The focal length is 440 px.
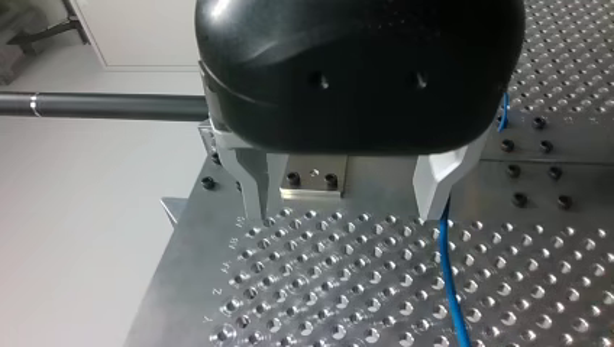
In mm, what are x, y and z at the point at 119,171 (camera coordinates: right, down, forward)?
(-626, -52, 1435)

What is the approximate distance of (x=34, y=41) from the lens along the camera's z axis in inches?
75.96

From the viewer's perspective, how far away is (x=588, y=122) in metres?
0.379

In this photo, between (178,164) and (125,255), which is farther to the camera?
(178,164)

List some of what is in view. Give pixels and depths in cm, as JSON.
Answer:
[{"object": "small metal block", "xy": [312, 178], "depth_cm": 35.4}]

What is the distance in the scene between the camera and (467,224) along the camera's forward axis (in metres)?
0.315

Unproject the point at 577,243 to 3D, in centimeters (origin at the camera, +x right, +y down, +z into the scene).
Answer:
(17.8, 3.8, 29.7)

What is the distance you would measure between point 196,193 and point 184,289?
90mm

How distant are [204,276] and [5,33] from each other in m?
2.037

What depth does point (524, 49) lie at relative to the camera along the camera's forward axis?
0.467 metres

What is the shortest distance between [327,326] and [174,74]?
1.692 meters

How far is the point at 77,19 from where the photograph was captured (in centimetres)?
192.7

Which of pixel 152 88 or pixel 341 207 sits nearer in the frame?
pixel 341 207

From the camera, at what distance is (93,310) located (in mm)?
1102

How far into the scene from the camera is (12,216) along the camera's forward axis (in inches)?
53.24

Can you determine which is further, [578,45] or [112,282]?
[112,282]

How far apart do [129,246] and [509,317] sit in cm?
114.9

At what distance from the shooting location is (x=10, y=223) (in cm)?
133.5
